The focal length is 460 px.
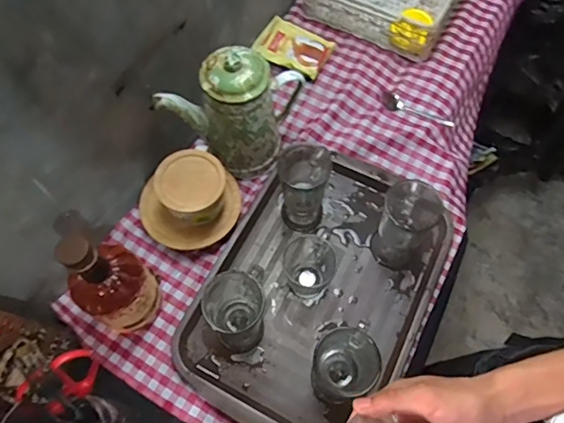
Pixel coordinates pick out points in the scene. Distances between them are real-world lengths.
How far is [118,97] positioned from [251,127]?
0.185 meters

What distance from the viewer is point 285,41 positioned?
813mm

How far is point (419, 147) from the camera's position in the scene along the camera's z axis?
2.548 ft

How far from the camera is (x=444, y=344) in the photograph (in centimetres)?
129.6

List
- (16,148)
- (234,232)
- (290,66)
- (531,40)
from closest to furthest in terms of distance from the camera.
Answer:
(16,148)
(234,232)
(290,66)
(531,40)

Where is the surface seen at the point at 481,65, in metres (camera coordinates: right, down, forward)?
(0.370, -0.272, 0.859)

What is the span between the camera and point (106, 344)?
25.80 inches

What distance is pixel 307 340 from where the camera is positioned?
66.4 cm

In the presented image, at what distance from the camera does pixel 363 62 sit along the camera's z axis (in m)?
0.823

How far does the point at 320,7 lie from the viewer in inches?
32.74

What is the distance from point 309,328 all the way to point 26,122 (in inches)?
17.60

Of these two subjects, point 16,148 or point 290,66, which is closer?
point 16,148

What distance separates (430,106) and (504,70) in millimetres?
570

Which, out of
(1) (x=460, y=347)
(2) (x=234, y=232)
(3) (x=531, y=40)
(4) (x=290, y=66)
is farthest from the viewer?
(1) (x=460, y=347)

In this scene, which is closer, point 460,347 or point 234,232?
point 234,232

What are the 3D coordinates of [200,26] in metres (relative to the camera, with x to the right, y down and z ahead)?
(-0.116, -0.263, 0.653)

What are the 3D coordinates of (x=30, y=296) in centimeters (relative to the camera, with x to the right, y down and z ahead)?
(-33.5, 11.4, 61.3)

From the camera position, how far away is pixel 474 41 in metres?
0.853

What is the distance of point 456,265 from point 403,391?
1.279 ft

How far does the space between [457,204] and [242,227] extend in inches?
13.91

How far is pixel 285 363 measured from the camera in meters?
0.648

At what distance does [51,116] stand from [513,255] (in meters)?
1.366
